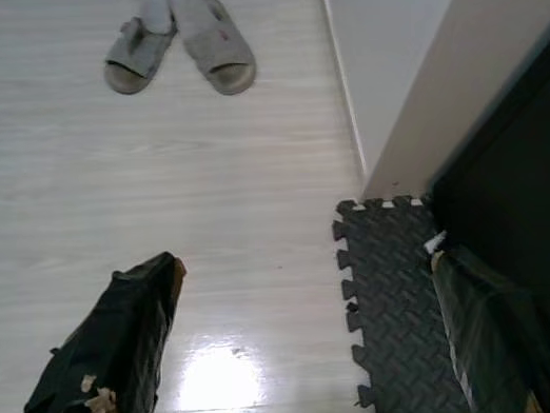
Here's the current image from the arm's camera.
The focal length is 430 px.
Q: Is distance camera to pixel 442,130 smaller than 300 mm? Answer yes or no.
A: No
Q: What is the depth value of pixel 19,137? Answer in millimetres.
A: Around 847 mm
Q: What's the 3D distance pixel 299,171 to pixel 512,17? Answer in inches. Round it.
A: Around 19 in
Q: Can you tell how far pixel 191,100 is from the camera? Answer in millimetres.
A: Around 890 mm
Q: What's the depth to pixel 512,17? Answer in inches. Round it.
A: Around 16 in
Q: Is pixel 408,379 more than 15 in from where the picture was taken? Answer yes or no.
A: Yes
